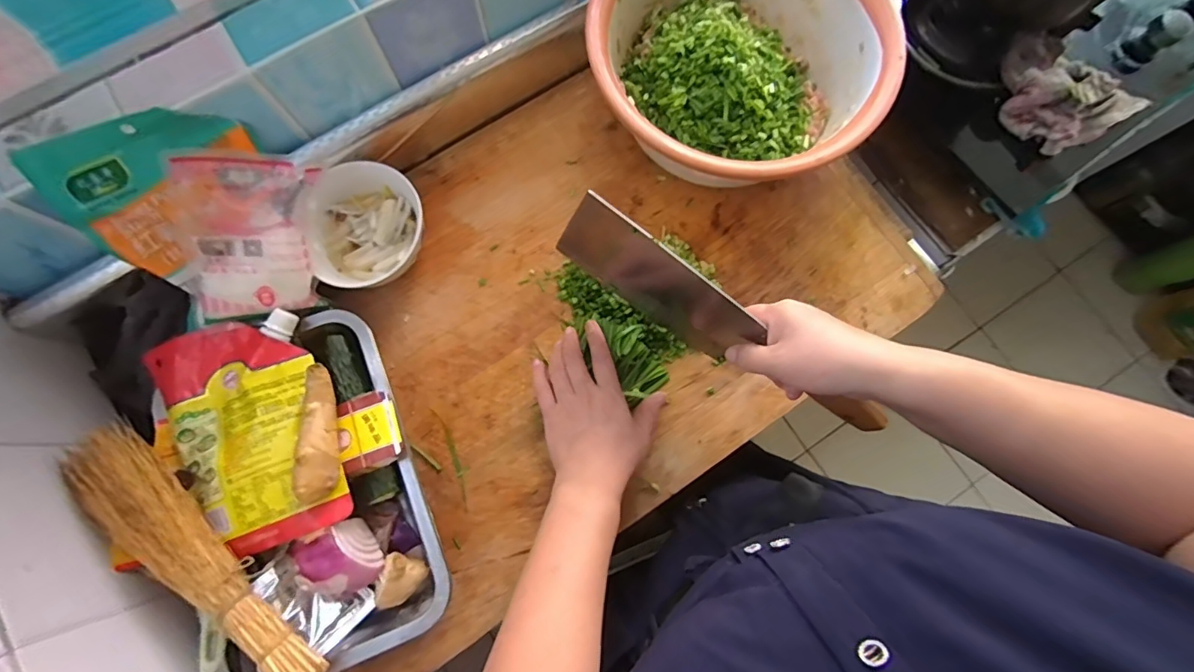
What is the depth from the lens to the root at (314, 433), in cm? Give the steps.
Edge pixels: (316, 363), (316, 504)
Physical span across the line of sight ≈ 11.7 cm
Span in pixels = 504 - 363 = 141 px
Focal length ≈ 510 px
Distance from the camera = focal length * physical span / span in pixels = 510 * 11.7 / 141 = 42.3 cm
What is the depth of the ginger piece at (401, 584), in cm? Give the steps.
Edge pixels: (394, 552), (394, 608)
Physical span across the line of sight ≈ 4.8 cm
Span in pixels = 608 - 552 = 56 px
Distance from the camera = focal length * physical span / span in pixels = 510 * 4.8 / 56 = 43.7 cm
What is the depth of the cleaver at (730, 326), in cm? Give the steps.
Edge pixels: (579, 203), (882, 430)
Physical span across the line of sight ≈ 31.0 cm
Span in pixels = sqrt((882 - 579)^2 + (430 - 203)^2) = 379 px
Distance from the camera = focal length * physical span / span in pixels = 510 * 31.0 / 379 = 41.7 cm
